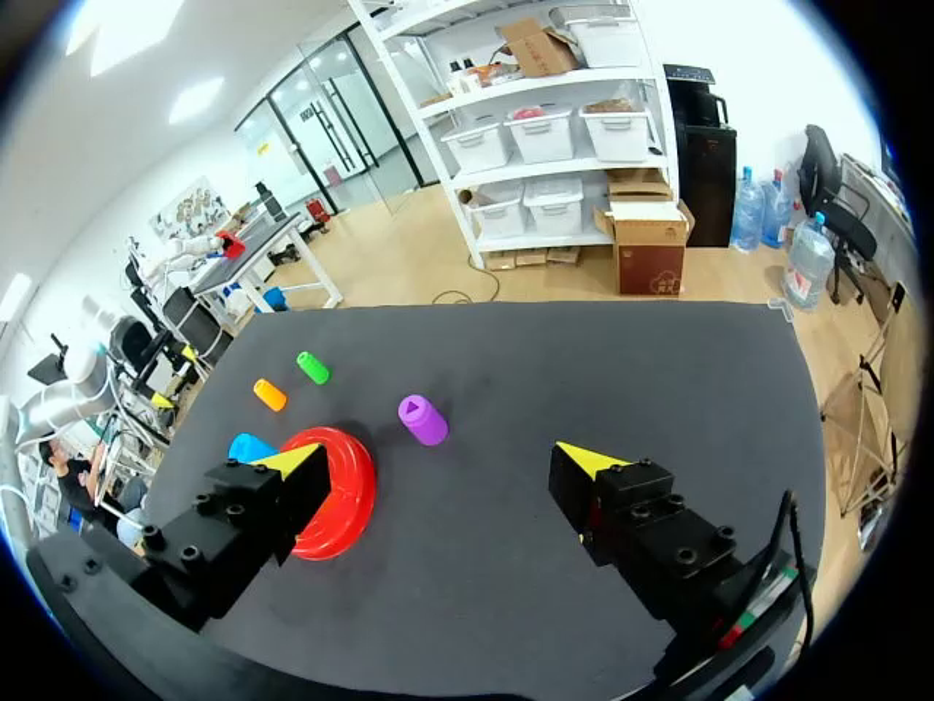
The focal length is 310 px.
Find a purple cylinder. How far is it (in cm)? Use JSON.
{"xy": [425, 418], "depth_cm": 29.4}
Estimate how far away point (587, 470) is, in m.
0.082
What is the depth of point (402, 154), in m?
3.608
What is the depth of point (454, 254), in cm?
203.9
